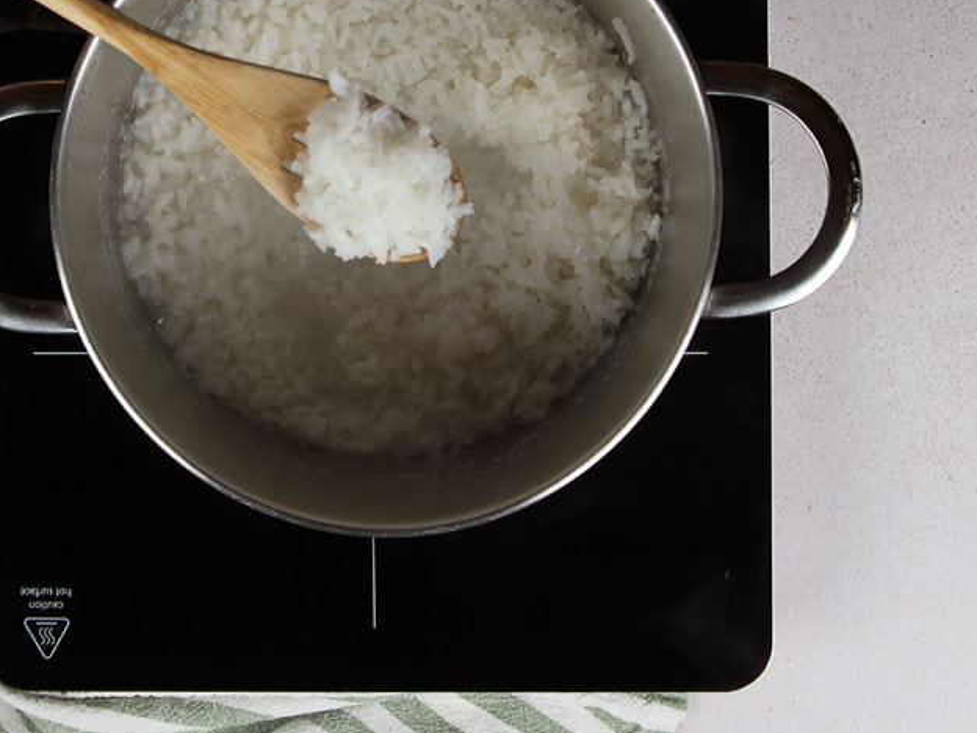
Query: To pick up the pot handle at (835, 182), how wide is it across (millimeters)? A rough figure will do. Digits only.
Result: 71
